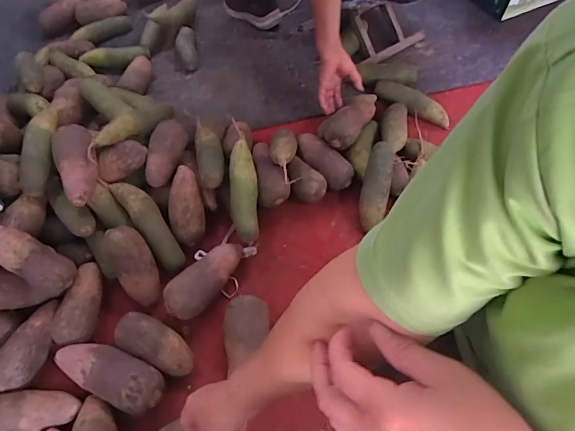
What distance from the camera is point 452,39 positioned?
3.952 feet

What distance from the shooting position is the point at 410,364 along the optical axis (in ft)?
0.866

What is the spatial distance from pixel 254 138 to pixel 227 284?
0.374 meters

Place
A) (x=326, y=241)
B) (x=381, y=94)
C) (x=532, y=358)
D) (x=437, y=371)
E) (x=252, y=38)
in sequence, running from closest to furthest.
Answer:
(x=532, y=358) → (x=437, y=371) → (x=326, y=241) → (x=381, y=94) → (x=252, y=38)

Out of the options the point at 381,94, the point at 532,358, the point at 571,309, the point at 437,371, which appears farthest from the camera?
the point at 381,94

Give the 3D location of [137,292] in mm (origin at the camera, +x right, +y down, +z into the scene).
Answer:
(-283, 145, 742)

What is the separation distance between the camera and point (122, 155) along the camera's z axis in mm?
785

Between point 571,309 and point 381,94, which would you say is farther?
point 381,94

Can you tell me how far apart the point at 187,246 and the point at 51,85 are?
645mm

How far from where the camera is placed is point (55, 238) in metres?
0.781

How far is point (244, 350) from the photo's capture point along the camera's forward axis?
0.660 metres

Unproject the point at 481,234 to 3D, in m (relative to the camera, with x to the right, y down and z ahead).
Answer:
(0.097, 0.009, 0.212)

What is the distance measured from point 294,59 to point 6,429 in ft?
3.465

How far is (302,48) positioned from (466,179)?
3.517 feet

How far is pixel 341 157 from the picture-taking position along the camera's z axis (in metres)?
0.885

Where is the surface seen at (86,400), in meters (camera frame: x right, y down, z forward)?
(-0.331, 0.305, 0.643)

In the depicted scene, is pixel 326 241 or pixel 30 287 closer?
pixel 30 287

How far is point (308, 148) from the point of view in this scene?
915 mm

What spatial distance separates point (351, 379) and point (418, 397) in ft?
0.140

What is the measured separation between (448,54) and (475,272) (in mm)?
1113

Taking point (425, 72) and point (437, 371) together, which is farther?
point (425, 72)

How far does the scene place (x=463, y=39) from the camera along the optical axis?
1.203 m

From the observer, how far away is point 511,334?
0.238 metres
